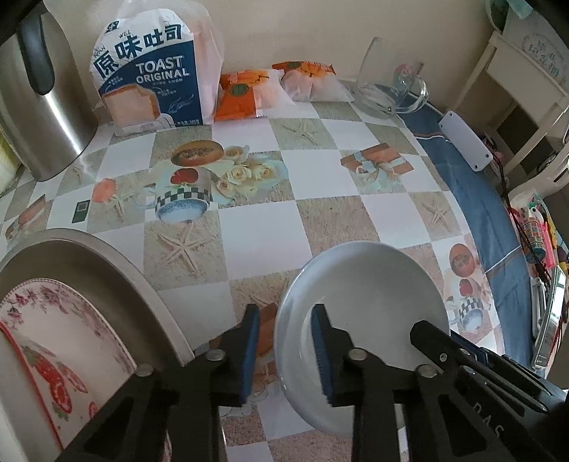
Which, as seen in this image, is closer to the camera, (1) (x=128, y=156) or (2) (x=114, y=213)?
(2) (x=114, y=213)

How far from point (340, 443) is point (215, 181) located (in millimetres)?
244

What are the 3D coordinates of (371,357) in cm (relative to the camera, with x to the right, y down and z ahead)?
(3.3, 4.6, 7.4)

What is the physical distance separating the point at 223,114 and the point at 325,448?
1.074 ft

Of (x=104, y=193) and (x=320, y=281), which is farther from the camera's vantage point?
(x=104, y=193)

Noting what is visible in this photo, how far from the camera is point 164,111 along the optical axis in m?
0.20

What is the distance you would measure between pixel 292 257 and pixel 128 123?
0.767 ft

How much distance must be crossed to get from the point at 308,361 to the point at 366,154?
22.8 centimetres

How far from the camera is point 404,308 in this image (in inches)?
5.58

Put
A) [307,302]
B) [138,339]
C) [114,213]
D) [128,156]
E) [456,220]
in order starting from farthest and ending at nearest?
1. [456,220]
2. [128,156]
3. [114,213]
4. [307,302]
5. [138,339]

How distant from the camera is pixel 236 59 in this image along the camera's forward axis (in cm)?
29.5

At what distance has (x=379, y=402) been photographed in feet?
0.17

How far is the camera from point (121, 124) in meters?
0.20

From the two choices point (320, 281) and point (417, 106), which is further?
point (417, 106)

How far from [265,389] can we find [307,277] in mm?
84

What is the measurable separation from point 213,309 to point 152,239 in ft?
0.25

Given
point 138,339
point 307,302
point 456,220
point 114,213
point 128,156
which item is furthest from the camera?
point 456,220

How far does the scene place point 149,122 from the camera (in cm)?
21.0

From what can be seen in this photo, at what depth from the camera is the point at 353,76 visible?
0.36m

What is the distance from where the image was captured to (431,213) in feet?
0.75

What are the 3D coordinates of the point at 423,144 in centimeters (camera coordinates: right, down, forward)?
(21.1, -13.7, 29.5)

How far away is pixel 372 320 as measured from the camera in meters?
0.15

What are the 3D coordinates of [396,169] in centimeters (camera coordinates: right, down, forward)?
(13.4, -7.7, 25.3)
